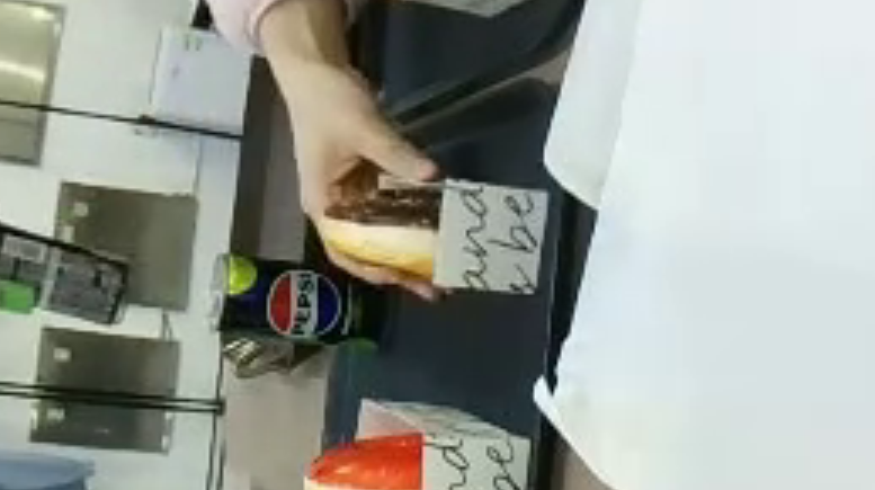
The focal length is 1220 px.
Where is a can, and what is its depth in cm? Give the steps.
Position in the image: (292, 302)
Edges: (218, 294), (365, 309)
Size in the image = √((365 − 218)² + (309 − 294)²) = 148 px
Real size ≈ 10.1 cm
Distance = focal length × real size / size in the image = 1220 × 10.1 / 148 = 83.3 cm
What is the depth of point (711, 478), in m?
0.41
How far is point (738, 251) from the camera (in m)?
0.41
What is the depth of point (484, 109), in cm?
68.7
